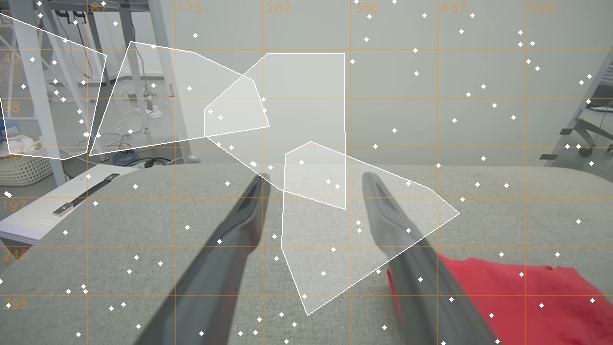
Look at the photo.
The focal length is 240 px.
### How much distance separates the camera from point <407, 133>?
roughly 687 mm

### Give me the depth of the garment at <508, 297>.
roughly 197 mm

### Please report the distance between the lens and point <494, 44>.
roughly 567 mm

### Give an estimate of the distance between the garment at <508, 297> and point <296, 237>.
roughly 215 mm

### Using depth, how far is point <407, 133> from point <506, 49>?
roughly 314 mm

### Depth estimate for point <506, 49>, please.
roughly 572 mm

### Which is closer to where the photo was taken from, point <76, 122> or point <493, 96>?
point <493, 96>

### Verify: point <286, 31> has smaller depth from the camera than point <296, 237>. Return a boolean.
false

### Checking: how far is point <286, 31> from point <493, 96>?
roughly 587 mm

